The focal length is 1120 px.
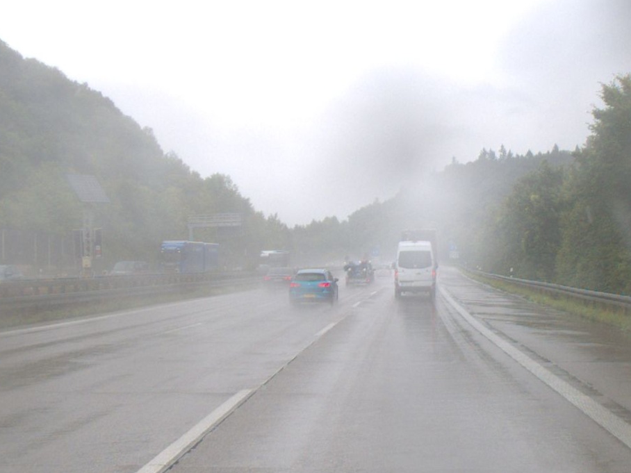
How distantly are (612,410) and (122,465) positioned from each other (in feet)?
18.0

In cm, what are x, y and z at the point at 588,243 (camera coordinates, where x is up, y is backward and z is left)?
(-37, -6438, -1586)

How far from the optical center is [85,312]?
36.6 meters

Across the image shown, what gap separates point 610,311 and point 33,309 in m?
16.9

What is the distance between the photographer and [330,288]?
140ft

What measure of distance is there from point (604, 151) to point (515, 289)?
570 inches

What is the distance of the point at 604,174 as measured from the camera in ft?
162

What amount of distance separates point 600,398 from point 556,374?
2942mm

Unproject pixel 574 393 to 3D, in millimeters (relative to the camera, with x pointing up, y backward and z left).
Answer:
(-1810, -13349, -3124)

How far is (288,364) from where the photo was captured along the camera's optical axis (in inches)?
664

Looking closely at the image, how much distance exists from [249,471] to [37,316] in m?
24.8

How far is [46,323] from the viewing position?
97.1 feet

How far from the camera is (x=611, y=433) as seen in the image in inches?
392

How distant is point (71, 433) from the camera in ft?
32.8

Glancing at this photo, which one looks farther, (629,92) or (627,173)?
(629,92)

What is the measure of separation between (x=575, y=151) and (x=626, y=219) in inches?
146

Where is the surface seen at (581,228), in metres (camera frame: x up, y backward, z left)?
(0.44, -63.31, -15.18)

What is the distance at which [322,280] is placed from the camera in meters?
42.6

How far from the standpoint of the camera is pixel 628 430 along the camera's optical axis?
32.9 feet
